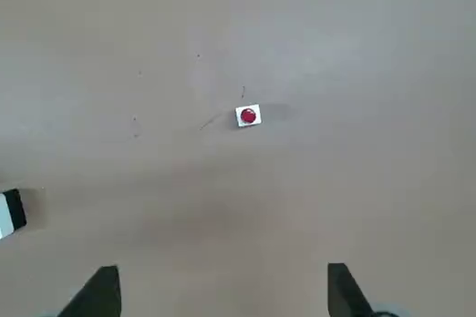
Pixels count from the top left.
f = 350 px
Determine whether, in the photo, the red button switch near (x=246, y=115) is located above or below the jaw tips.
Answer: Above.
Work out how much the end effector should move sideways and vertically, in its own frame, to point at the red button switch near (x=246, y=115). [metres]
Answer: 0.007 meters to the right; 0.052 meters up.
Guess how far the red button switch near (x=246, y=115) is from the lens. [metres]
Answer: 0.572 meters.
